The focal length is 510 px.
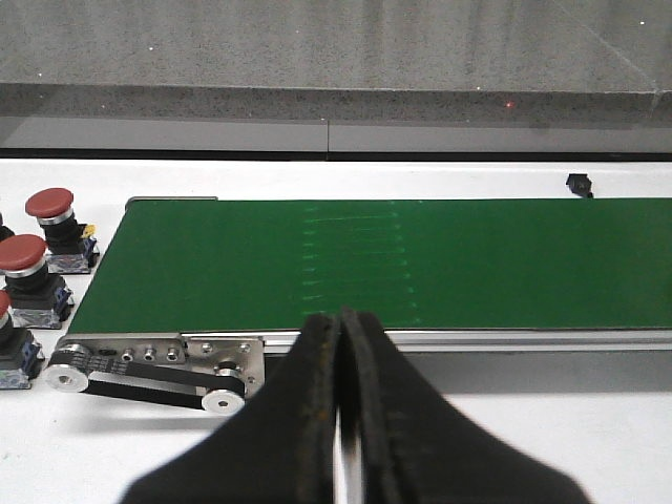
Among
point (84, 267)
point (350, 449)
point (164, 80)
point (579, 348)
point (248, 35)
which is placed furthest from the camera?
point (248, 35)

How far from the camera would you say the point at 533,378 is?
1.307 feet

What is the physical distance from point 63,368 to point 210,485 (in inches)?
12.02

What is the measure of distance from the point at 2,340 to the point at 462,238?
34.6 cm

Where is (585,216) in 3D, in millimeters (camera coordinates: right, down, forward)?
(213, -10, 445)

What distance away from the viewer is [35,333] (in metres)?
0.423

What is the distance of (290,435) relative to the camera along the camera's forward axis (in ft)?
0.222

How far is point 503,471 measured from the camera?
0.197ft

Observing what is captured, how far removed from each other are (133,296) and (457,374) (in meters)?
0.248

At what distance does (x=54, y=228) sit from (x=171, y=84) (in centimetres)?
21.9

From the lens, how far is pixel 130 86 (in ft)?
1.899

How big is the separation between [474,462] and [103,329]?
32.8 centimetres

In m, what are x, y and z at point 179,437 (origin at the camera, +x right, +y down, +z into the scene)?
(-0.108, 0.143, 0.356)

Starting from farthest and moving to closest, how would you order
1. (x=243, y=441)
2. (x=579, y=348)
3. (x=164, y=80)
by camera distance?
1. (x=164, y=80)
2. (x=579, y=348)
3. (x=243, y=441)

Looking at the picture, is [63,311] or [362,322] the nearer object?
[362,322]

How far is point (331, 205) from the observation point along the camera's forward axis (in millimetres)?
452

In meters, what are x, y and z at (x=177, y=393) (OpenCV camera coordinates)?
(-0.106, 0.110, 0.345)

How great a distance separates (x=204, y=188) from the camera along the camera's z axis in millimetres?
590

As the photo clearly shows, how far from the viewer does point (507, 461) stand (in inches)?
2.46

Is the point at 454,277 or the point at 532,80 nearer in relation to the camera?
the point at 454,277

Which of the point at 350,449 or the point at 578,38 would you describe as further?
the point at 578,38

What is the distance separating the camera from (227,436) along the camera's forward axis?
0.067m

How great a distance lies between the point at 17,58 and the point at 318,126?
1.230ft
